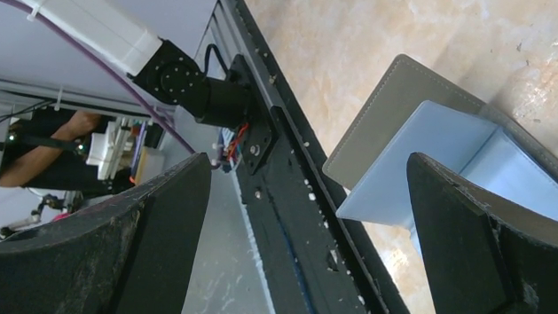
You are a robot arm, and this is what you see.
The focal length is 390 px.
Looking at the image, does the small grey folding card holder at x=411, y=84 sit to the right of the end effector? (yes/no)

Yes.

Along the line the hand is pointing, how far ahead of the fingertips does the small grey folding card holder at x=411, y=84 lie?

Around 8.1cm.

